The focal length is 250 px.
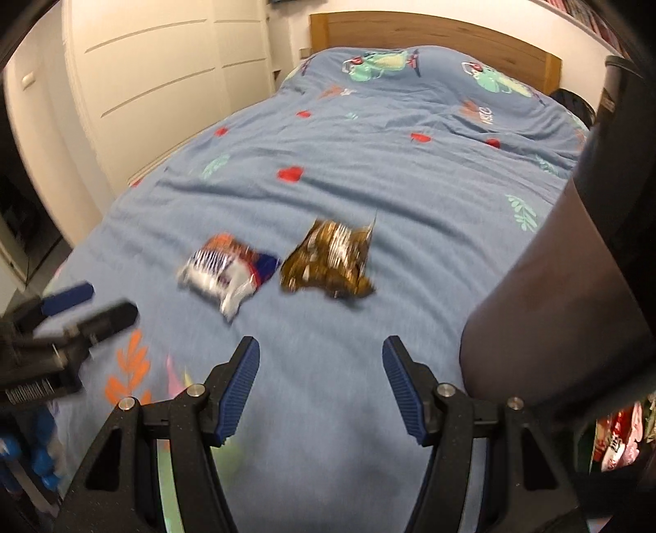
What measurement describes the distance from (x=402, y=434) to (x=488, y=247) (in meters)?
0.21

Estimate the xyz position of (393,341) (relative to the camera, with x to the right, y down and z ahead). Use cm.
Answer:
(3.3, 3.1, 11.0)

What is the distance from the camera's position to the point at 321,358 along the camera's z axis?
185mm

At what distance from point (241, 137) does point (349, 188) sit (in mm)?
388

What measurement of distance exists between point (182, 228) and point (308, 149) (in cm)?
25.4

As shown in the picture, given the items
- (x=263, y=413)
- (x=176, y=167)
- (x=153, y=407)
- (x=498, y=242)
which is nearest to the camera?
(x=153, y=407)

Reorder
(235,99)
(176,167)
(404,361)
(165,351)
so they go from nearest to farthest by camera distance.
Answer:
1. (404,361)
2. (165,351)
3. (176,167)
4. (235,99)

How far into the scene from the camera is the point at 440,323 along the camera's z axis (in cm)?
19.5

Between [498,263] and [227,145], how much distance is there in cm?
57.8

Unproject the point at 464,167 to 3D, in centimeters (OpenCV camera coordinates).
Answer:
(24.1, -17.9, 34.6)

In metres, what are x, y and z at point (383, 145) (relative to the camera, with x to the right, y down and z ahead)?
(0.111, -0.229, 0.396)

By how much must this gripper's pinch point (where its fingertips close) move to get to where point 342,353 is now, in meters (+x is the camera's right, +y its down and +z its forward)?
(0.016, 0.024, 0.056)

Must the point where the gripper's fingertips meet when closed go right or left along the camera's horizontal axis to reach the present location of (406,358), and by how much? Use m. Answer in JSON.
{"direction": "right", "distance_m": 0.035}

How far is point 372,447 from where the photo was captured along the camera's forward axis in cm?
14.0

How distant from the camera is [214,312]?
21.8 cm

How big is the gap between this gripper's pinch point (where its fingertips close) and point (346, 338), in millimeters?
68

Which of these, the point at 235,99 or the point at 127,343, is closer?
the point at 127,343

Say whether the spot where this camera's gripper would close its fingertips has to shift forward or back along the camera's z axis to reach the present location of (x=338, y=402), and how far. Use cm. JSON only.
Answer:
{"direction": "forward", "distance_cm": 3.4}

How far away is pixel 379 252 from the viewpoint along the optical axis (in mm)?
246

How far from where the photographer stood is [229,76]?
960 mm

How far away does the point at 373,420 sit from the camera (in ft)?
0.50

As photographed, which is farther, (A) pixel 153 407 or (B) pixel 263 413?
(B) pixel 263 413

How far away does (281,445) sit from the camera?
14.6 cm

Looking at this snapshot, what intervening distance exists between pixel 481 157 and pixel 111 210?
0.81 meters

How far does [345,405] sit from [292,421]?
0.130ft

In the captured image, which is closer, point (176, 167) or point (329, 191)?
point (329, 191)

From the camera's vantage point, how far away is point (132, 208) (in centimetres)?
38.6
